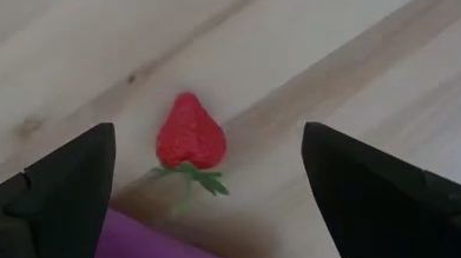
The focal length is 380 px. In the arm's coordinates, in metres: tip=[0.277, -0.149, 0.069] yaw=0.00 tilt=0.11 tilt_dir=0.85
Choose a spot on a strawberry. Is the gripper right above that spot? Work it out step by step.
Strawberry: pixel (190, 134)
Spot straight below the gripper: (187, 74)
Error right in the image ≈ -0.001 m
Error up in the image ≈ -0.019 m
Image right, in the arm's axes = (cos(yaw), sin(yaw)) = (cos(0.00), sin(0.00)) = (1.000, 0.000)
Image up, in the arm's axes = (-sin(yaw), cos(yaw)) = (0.000, 1.000)
Move = error right · image right + error up · image up = -0.001 · (1.000, 0.000) + (-0.019) · (0.000, 1.000) = (-0.001, -0.019) m
Goal = tip + move = (0.277, -0.149) + (-0.001, -0.019) = (0.276, -0.168) m
Length of the move = √((-0.001)² + (-0.019)²) = 0.019 m
Lined up (within 0.02 m)? 0.019 < 0.02, so yes
